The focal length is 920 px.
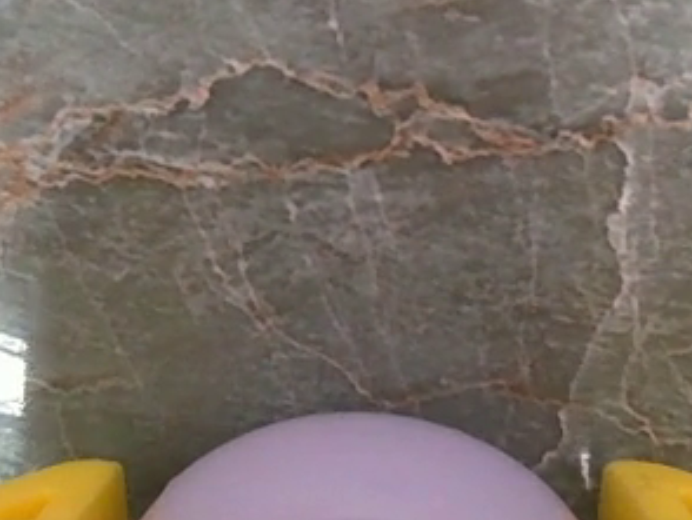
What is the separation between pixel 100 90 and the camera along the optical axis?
82mm

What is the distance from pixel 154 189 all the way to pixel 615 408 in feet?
0.161

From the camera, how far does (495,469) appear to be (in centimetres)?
8.4

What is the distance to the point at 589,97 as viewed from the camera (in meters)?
0.079

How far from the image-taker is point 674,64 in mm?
77

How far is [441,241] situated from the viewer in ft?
0.280

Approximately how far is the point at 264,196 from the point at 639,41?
36 millimetres

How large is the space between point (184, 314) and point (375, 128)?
2.6 cm

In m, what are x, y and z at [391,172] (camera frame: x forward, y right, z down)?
(0.083, 0.004, -0.008)

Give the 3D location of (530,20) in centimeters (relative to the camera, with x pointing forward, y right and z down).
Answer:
(7.7, 1.6, -2.0)

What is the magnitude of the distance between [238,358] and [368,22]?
0.116 ft

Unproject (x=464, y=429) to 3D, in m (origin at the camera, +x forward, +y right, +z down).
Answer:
(0.093, 0.012, 0.017)

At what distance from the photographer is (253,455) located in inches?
3.30

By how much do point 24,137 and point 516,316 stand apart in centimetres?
4.9

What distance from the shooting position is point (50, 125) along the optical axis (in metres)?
0.084

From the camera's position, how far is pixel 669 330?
0.087 metres

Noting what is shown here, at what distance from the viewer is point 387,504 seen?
0.078 m

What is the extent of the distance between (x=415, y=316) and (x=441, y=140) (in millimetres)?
18
